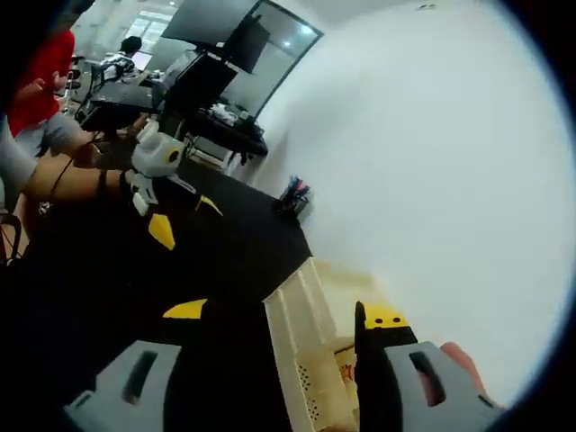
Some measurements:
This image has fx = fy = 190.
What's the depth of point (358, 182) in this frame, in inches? 21.1 in.
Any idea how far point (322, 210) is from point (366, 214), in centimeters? 18.0 cm.
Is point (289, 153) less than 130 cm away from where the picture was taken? Yes.
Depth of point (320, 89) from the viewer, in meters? 0.994 m.
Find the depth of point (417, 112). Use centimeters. 40.2 cm.
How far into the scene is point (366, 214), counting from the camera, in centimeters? 47.4 cm.
